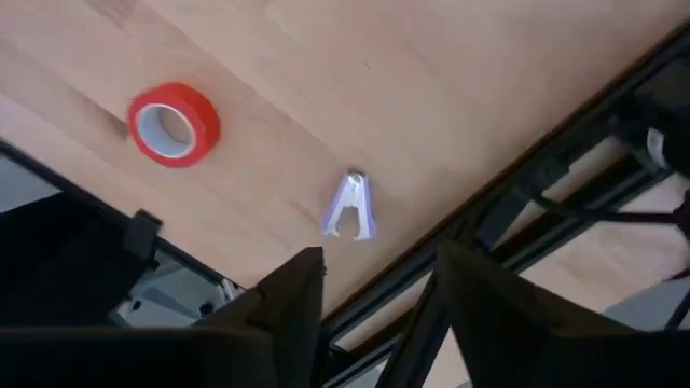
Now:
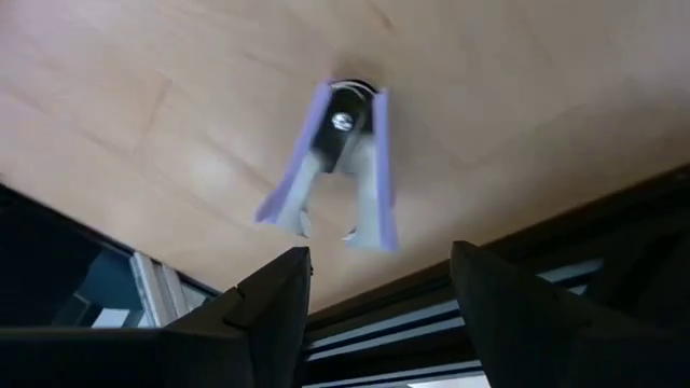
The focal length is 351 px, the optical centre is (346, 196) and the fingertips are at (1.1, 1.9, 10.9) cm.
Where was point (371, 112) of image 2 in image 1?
[362, 185]
